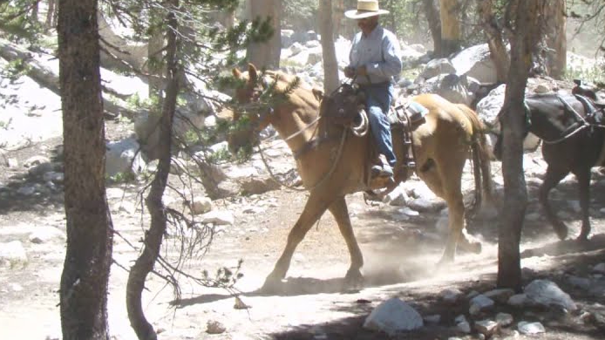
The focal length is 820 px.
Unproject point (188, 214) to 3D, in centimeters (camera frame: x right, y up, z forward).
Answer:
(-192, -74, 1411)

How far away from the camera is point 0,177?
53.8ft

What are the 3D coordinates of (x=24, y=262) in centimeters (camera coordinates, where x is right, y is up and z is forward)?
(-370, -123, 1131)

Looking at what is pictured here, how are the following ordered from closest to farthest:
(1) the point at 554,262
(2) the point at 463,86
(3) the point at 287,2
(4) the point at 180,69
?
(4) the point at 180,69 → (1) the point at 554,262 → (2) the point at 463,86 → (3) the point at 287,2

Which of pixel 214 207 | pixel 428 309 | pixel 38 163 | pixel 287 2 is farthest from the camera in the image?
pixel 287 2

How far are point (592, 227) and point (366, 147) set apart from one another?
18.0 ft

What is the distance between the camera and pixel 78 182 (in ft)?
17.1

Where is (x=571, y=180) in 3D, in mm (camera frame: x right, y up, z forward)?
(5433, -206, 16444)

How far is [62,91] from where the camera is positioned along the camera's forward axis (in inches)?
201

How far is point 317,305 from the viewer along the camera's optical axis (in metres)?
9.10

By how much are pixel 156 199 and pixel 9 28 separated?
1.67 metres

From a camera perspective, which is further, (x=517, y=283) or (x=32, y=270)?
(x=32, y=270)

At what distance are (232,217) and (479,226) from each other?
13.7ft

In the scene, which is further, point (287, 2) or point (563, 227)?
point (287, 2)

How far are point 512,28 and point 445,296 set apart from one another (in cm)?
304

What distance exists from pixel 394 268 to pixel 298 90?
9.08 ft

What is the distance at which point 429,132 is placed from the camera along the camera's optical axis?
36.7 ft

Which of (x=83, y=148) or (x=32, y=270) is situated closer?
(x=83, y=148)

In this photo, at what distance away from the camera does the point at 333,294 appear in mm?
9763

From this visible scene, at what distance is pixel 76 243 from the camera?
529cm

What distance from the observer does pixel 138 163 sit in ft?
49.2

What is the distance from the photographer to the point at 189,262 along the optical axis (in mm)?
11255

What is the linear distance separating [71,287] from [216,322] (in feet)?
9.56
